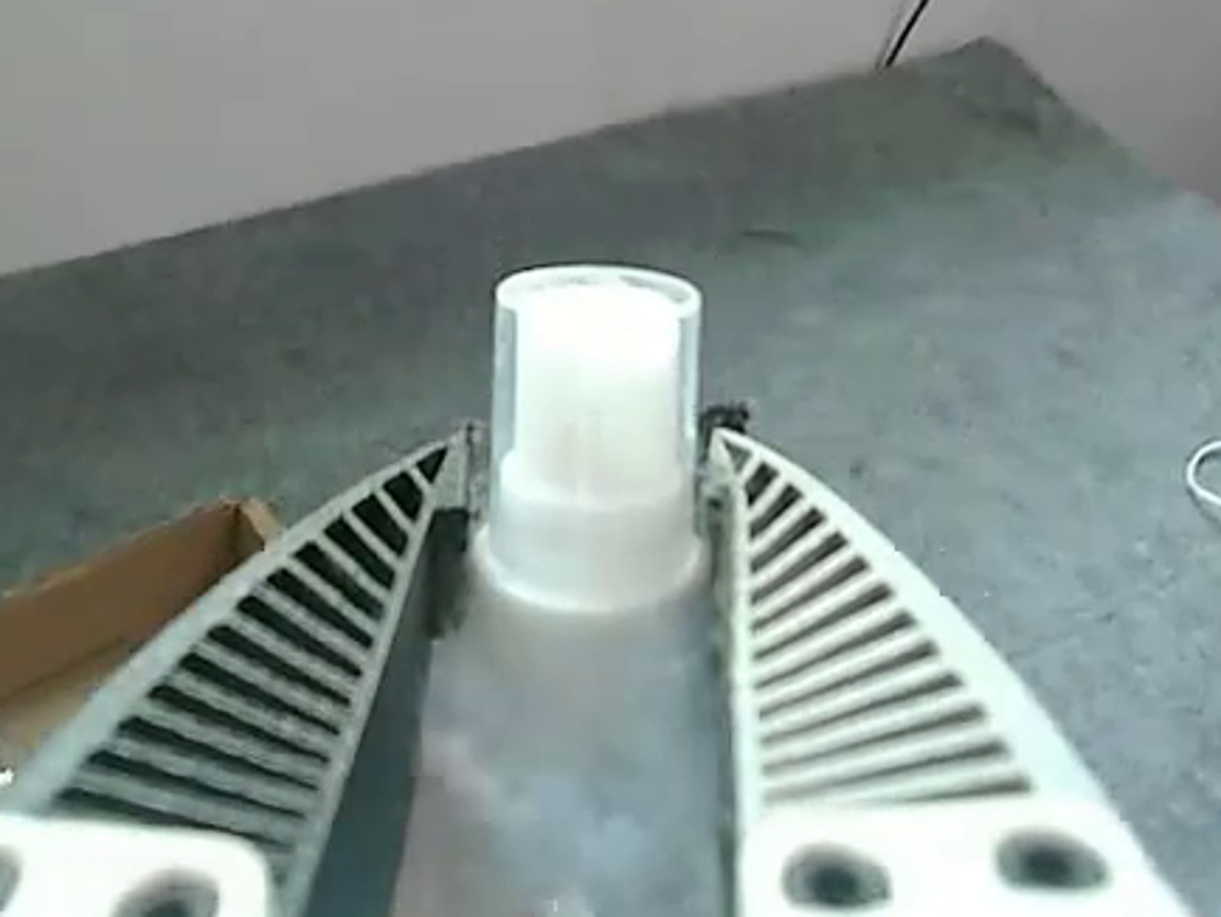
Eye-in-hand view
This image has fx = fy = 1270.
| the translucent cap length (cm) | 3.4 |
| grip width for the translucent cap (cm) | 2.0 |
| camera-to-translucent cap distance (cm) | 11.9 |
